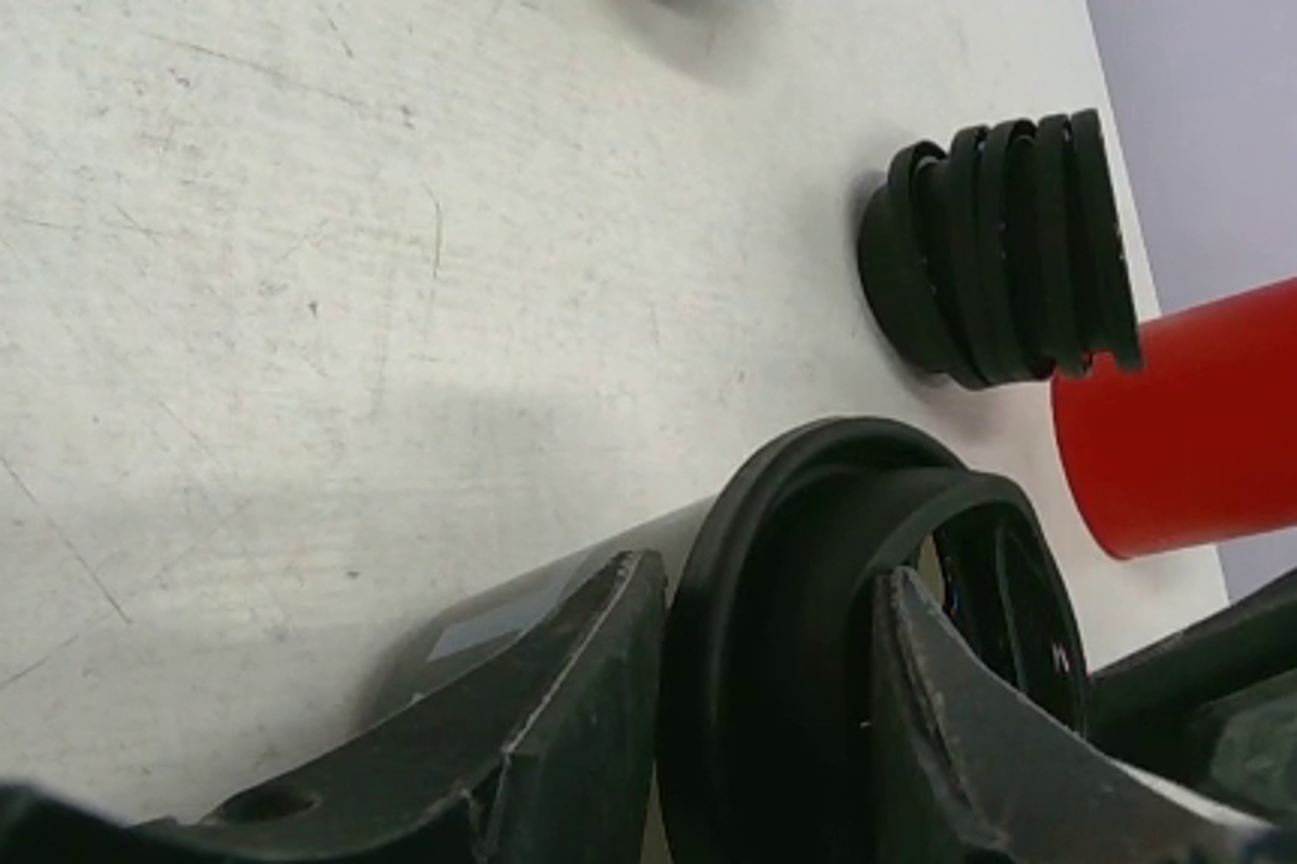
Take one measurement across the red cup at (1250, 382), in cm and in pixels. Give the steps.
True span ≈ 10.1 cm
Edges: (1226, 298), (1293, 526)
Span in the image = √((1293 - 1226)² + (526 - 298)²) = 238 px
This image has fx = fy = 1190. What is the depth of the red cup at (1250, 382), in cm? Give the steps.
Distance = focal length × true span / span in the image = 1190 × 10.1 / 238 = 50.5 cm
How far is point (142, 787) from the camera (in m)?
0.174
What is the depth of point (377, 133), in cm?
23.9
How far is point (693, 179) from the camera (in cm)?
33.1
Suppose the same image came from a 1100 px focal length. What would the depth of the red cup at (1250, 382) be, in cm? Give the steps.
Distance = focal length × true span / span in the image = 1100 × 10.1 / 238 = 46.7 cm
